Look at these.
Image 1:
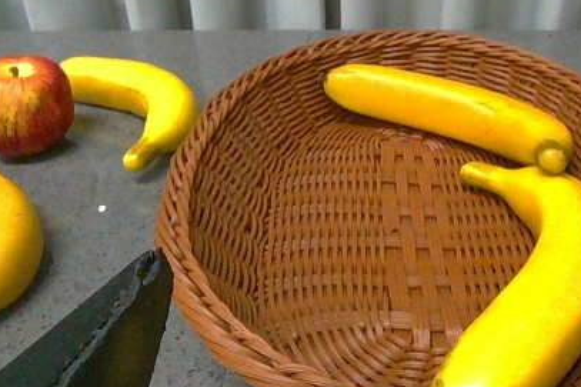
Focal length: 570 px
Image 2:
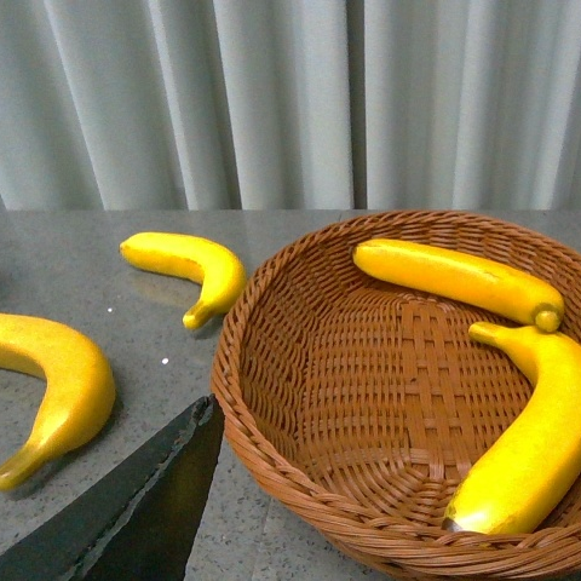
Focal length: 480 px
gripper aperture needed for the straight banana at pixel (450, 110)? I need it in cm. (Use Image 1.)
roughly 4.0 cm
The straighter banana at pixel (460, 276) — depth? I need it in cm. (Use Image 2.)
roughly 38.4 cm
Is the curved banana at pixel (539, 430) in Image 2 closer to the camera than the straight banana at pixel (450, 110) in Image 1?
yep
